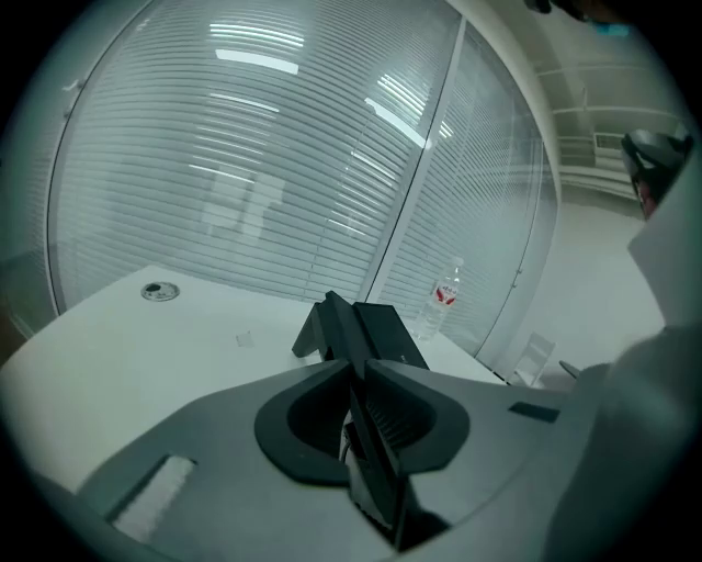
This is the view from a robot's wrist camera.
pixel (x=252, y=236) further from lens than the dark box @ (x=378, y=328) yes
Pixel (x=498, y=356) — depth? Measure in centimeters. 104.5 cm
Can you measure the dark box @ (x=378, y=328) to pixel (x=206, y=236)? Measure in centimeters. 37.8 cm
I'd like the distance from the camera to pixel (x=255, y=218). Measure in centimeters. 30.7 cm
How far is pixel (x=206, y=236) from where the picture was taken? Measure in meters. 0.275 m
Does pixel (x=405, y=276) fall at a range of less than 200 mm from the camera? no
